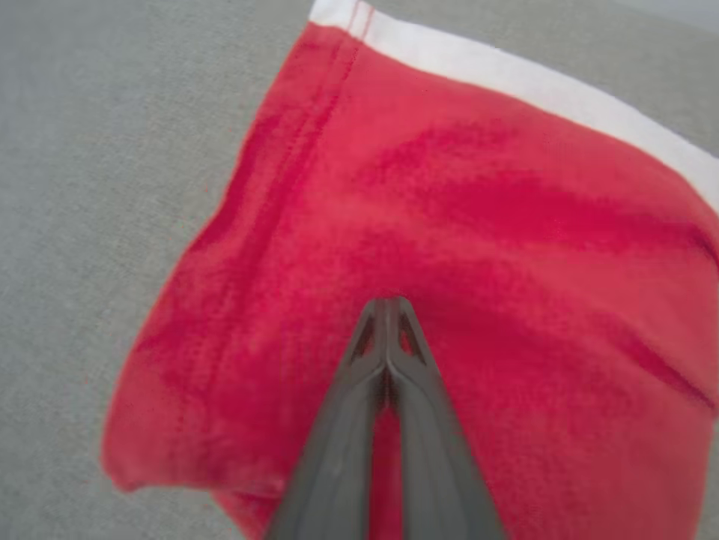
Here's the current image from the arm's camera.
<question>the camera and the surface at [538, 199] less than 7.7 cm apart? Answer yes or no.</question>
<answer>no</answer>
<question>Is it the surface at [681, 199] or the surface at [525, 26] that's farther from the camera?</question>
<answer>surface at [525, 26]</answer>
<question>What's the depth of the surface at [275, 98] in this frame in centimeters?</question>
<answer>17.6</answer>
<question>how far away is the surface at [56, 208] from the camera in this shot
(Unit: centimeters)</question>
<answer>17.9</answer>
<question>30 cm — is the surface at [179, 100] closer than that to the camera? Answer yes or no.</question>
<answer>yes</answer>
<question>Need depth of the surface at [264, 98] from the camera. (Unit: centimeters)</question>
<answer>17.9</answer>
